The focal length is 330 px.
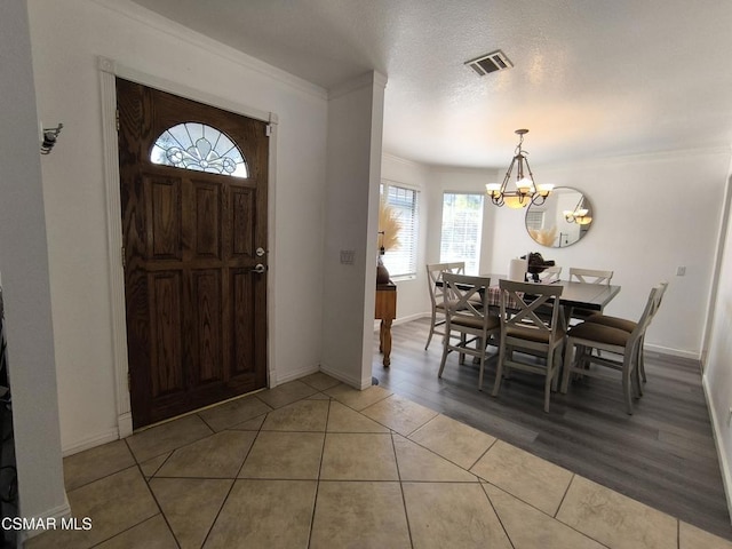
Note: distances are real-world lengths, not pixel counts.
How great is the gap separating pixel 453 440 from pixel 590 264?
153 inches

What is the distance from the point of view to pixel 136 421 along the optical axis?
81.5 inches

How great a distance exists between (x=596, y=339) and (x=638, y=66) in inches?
79.8

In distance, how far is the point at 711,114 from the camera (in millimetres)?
2912

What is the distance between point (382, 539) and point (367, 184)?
2191 mm

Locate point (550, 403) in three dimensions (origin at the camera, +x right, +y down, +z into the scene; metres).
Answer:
(1.52, 1.06, 2.71)

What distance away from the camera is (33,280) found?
4.27ft

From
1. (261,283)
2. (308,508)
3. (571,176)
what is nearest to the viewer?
(308,508)

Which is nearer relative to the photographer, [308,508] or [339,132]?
[308,508]

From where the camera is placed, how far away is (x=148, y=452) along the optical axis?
1895 millimetres

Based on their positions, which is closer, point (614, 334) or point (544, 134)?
point (614, 334)

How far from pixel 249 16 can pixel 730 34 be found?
2683 mm

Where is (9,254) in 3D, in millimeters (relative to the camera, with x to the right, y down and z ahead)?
(-1364, -77, 1259)

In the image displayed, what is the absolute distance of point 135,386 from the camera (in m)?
2.05

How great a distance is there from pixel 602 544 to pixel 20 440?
2454mm

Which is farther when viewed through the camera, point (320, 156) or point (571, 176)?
point (571, 176)

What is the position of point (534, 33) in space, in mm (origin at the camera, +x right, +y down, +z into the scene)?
(978, -1396, 1906)

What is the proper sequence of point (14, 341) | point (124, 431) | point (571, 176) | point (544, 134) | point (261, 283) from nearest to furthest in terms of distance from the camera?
point (14, 341), point (124, 431), point (261, 283), point (544, 134), point (571, 176)

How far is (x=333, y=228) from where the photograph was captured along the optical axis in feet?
9.50

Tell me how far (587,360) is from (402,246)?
9.34 feet

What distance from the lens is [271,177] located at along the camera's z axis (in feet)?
8.39

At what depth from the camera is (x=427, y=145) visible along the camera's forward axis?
4297mm

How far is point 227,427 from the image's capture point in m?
2.18
